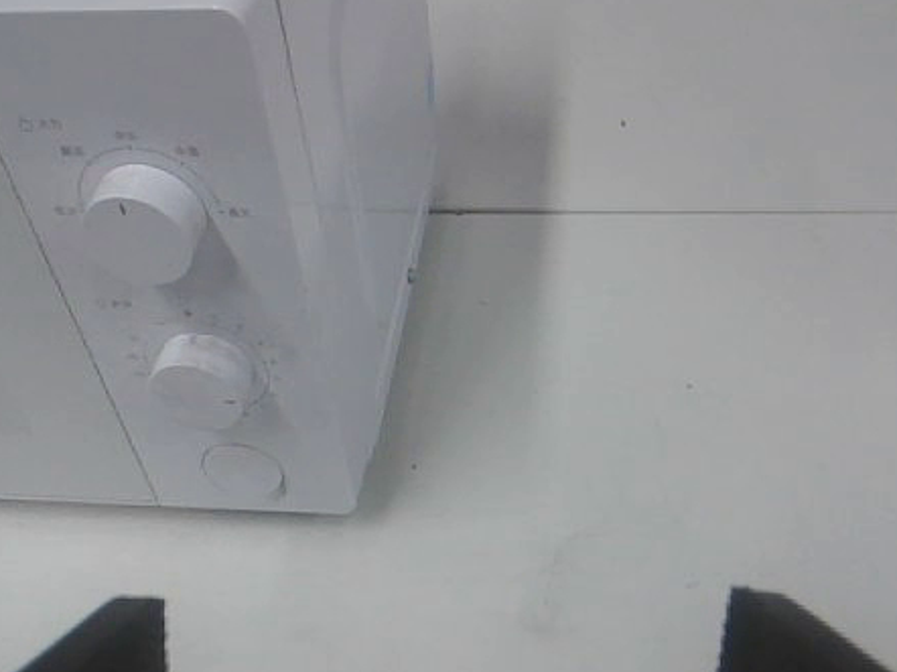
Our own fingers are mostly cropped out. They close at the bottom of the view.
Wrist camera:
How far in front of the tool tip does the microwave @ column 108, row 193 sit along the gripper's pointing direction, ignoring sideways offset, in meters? About 0.226 meters.
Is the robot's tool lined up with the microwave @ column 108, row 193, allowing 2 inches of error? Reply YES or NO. NO
